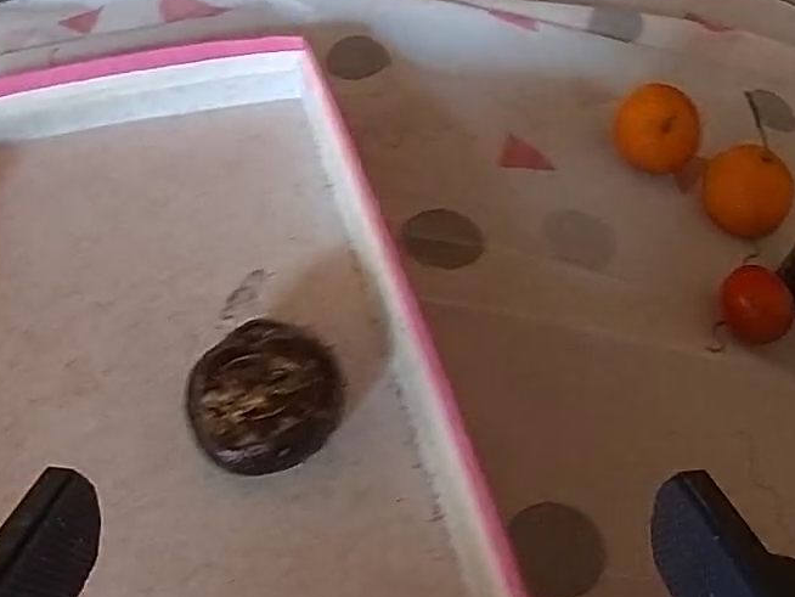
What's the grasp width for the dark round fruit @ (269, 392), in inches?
The dark round fruit @ (269, 392): about 1.7 in.
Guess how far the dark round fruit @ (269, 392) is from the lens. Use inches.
About 7.5 in.
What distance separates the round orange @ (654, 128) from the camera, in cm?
29.0 cm from the camera.
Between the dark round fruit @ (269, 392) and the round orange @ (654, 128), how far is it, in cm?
I get 19.6 cm.
